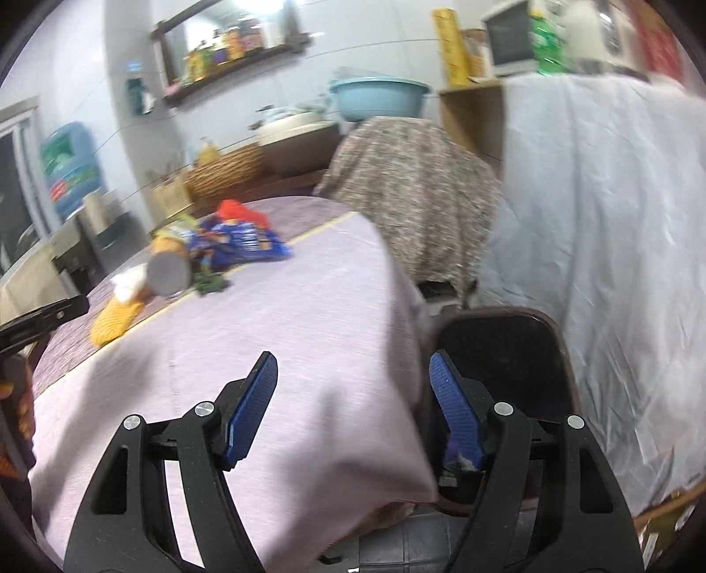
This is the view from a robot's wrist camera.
Camera-to-bin at pixel (508, 344) range? [m]
0.404m
Which lies at the greater depth: the point at (441, 111) or the point at (354, 206)?
The point at (441, 111)
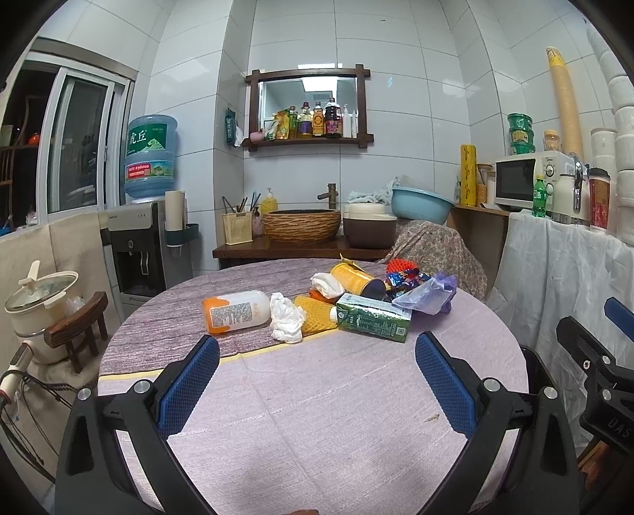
Camera-to-white-and-orange bottle at pixel (236, 311) range? [m]
0.375m
Which lies at the greater depth: the green carton at pixel (373, 321) or the point at (419, 266)?
The point at (419, 266)
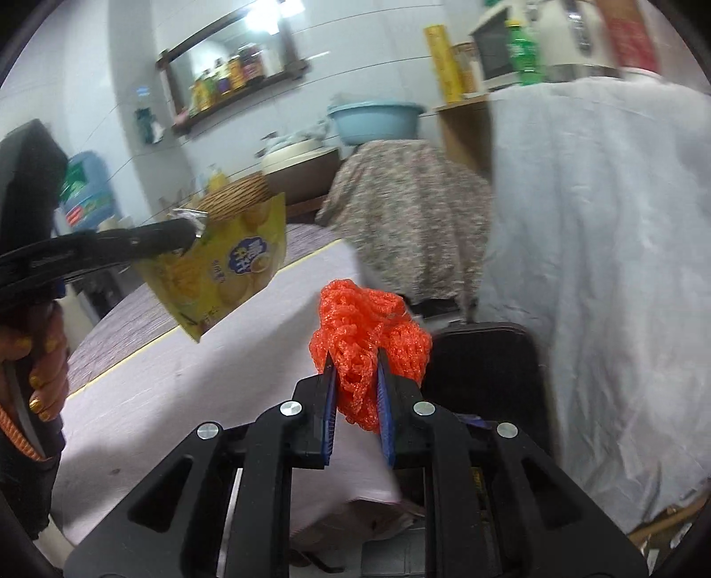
Camera-to-pale table cloth at pixel (178, 391) range? [m]
0.236m
Which lies at the greater depth: the point at (361, 485) or the bin at pixel (485, 369)?
The bin at pixel (485, 369)
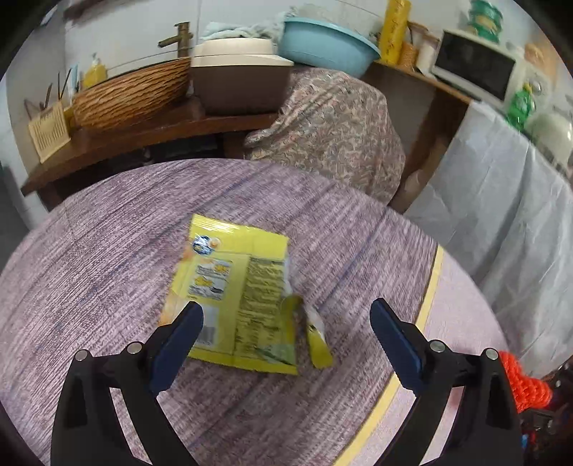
Camera-to-wicker basket at pixel (133, 97) range? [m]
0.328m
Which lies at the greater depth: the point at (394, 297) or the torn yellow snack wrapper at pixel (236, 298)?
The point at (394, 297)
